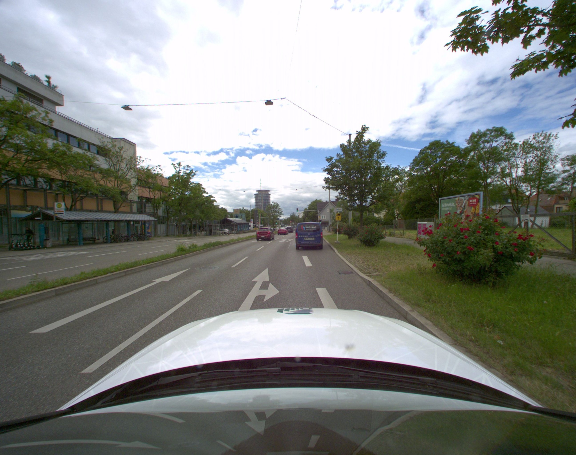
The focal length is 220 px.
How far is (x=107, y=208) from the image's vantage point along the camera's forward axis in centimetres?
3655

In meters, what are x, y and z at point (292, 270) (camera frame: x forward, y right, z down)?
(7.61, 0.02, 1.54)

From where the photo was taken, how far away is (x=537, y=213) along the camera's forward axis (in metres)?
8.72

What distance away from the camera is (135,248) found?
61.0 feet

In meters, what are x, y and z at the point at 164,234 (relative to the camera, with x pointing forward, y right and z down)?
(51.47, -30.53, 1.93)

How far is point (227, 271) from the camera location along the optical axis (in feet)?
24.3

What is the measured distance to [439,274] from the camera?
5.75m

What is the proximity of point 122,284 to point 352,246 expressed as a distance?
11.7 meters

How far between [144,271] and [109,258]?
662cm

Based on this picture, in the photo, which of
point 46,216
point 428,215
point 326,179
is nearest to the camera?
point 326,179

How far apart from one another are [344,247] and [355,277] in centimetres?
738

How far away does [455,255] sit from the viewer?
4.72 meters

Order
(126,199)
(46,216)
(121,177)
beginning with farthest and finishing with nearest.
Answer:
(126,199) → (121,177) → (46,216)

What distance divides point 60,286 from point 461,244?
362 inches

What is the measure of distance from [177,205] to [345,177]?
40.2 metres

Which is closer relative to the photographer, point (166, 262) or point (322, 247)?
point (166, 262)

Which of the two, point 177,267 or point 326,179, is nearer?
point 177,267

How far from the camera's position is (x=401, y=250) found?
468 inches

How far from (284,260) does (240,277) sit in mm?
3535

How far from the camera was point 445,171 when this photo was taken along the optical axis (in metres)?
35.5

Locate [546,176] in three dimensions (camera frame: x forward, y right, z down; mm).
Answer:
(29343, 34600, -6614)

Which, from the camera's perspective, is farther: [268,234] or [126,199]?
[126,199]

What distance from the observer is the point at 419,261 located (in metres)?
7.38
